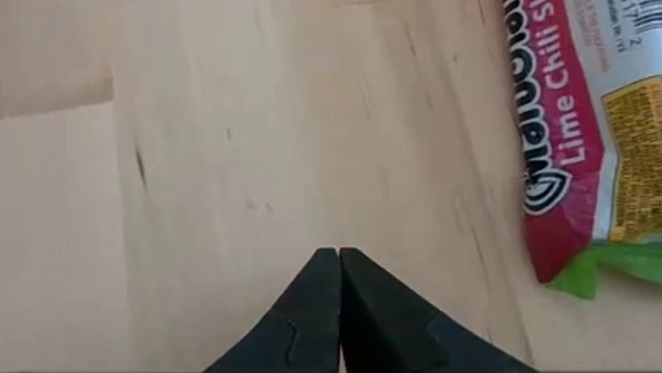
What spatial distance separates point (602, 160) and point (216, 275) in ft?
0.306

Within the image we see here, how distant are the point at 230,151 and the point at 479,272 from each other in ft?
0.230

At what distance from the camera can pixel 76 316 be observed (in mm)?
115

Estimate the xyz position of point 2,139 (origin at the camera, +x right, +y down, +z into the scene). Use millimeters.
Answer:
(-87, -13, 126)

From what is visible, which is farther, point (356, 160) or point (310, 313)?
point (356, 160)

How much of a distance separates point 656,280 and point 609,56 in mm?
53

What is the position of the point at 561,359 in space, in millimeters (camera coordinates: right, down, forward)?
(54, 41, 123)

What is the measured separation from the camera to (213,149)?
5.15 inches

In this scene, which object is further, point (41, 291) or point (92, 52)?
point (92, 52)

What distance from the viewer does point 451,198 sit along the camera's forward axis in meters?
0.133

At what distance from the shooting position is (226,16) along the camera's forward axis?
0.470 feet

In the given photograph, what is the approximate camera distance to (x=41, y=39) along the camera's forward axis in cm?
13.6

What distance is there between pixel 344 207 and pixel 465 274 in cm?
3.4

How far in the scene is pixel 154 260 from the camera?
0.121 meters

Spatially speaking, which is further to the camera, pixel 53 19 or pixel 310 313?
pixel 53 19

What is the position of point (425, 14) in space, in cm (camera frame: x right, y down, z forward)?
(2.7, -5.0, 14.9)

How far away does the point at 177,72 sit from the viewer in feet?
0.449

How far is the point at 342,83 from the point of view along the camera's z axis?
14.0 centimetres

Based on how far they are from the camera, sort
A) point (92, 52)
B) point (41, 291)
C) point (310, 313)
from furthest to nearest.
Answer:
point (92, 52) → point (41, 291) → point (310, 313)

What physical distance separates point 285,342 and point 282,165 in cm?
7.2

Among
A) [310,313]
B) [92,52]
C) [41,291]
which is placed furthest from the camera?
[92,52]

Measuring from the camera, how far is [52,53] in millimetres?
135

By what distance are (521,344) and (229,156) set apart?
0.280 feet
